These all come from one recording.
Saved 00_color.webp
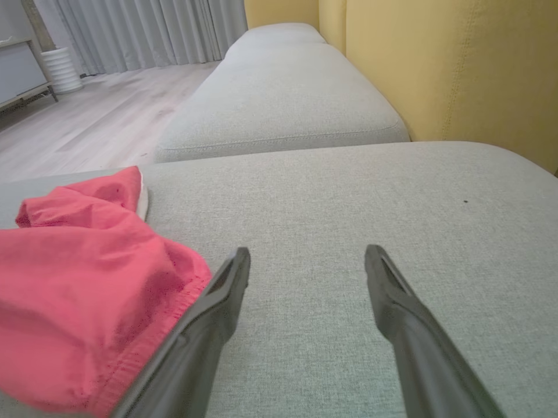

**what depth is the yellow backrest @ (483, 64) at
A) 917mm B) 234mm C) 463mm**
C)

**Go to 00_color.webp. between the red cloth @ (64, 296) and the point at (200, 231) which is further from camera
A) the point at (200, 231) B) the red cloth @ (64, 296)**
A)

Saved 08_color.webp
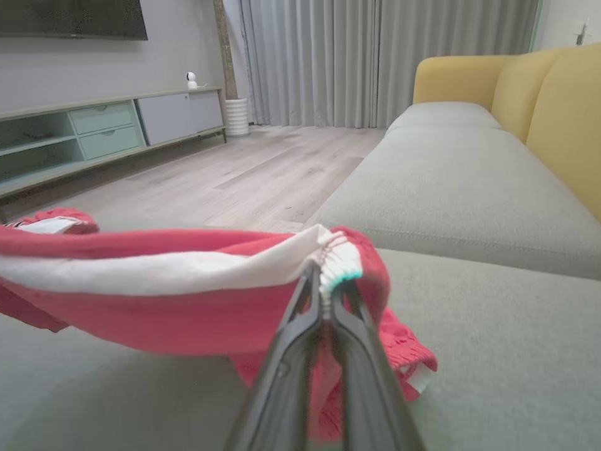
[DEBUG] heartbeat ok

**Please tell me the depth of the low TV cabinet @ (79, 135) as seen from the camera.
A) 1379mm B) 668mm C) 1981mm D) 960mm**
C)

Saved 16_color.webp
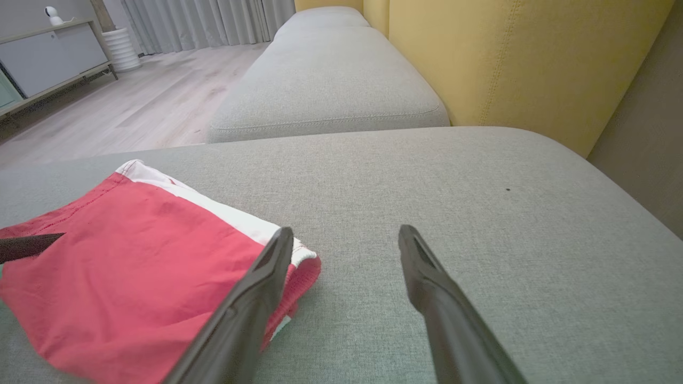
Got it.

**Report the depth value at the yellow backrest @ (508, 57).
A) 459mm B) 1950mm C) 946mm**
A)

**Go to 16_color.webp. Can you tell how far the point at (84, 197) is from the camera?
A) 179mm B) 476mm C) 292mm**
C)

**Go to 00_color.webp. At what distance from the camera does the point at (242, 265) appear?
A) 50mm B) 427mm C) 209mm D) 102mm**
D)

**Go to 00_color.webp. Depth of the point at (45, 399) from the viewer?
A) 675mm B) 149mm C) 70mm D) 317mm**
B)

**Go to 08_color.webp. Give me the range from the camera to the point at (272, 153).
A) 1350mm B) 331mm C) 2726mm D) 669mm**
C)

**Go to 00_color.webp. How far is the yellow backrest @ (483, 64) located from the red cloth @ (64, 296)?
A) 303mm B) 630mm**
B)

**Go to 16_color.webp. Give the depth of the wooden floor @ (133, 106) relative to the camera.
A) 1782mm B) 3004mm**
A)

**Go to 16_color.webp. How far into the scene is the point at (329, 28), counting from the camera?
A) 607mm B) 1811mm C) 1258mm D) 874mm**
C)

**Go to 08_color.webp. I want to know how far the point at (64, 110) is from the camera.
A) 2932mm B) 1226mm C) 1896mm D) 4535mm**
C)

